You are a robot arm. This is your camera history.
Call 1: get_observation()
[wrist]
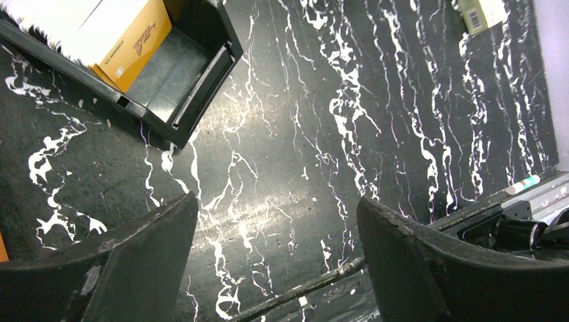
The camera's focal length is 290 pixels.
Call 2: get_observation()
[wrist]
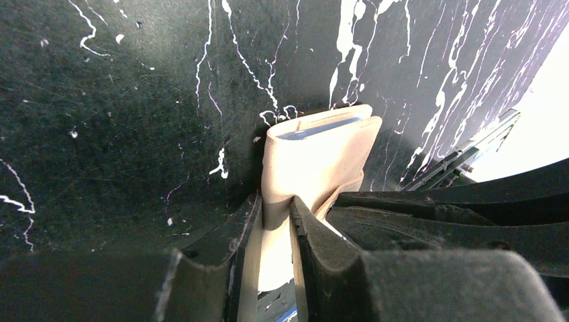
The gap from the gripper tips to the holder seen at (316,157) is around 3.1 cm.
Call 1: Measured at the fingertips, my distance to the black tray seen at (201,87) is 17.0 cm.
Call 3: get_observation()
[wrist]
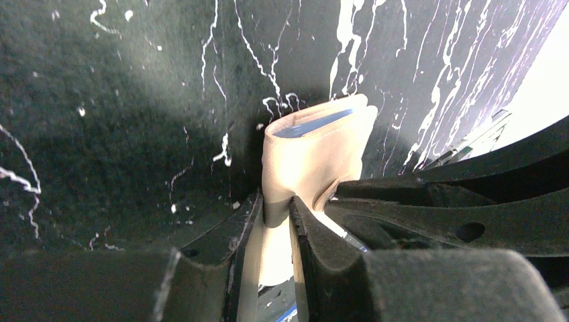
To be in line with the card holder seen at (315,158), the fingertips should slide 2.0 cm to the right.
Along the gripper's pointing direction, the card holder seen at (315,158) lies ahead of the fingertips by 0.9 cm.
